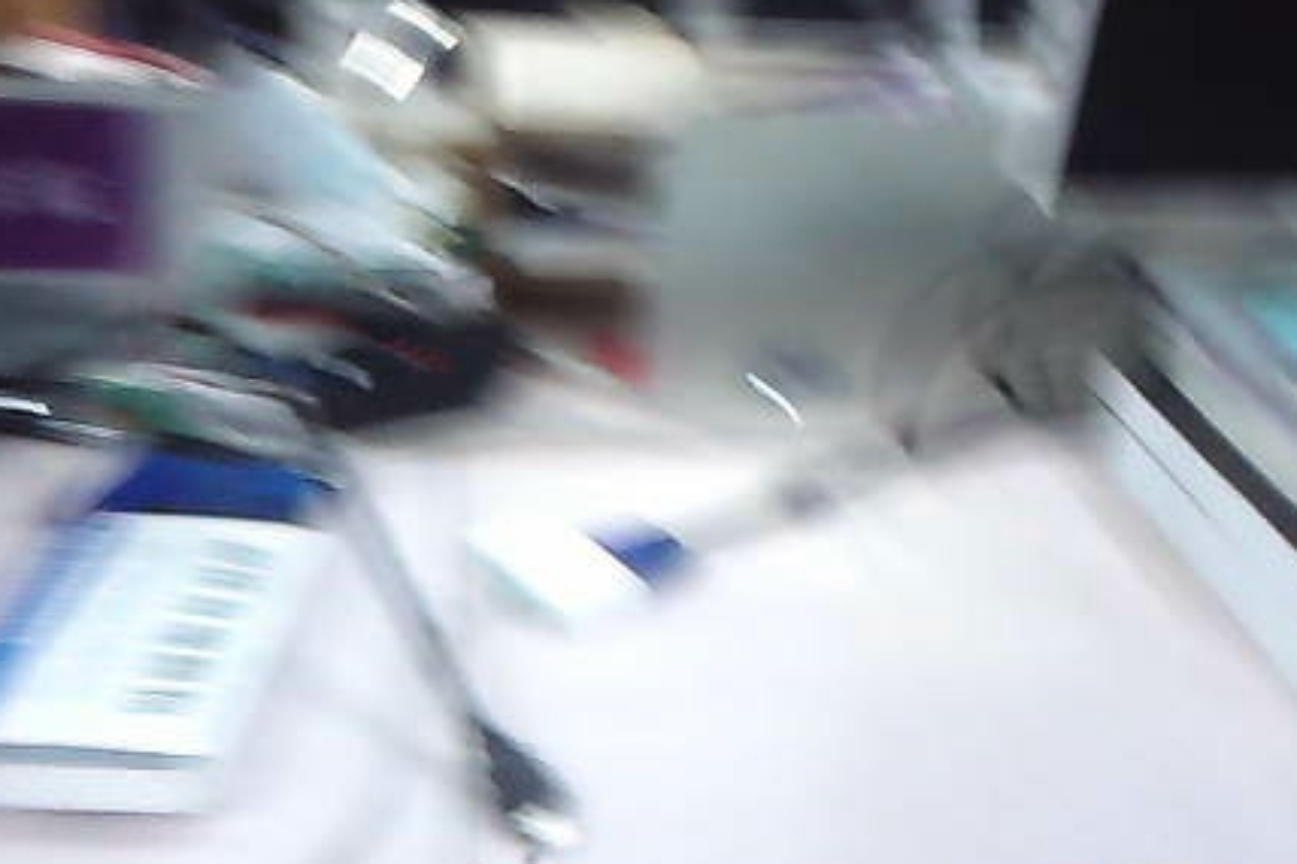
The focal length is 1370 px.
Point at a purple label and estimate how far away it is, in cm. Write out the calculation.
Location: (22, 189)
Opposite edges: (22, 267), (25, 103)
Span in pixels = sqrt((25 - 22)^2 + (267 - 103)^2) = 164 px
Actual span ≈ 7.4 cm
Depth = focal length * actual span / span in pixels = 1370 * 7.4 / 164 = 61.8 cm
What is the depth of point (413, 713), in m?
0.477
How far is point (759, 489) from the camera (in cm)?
63.0
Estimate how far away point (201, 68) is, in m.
0.658
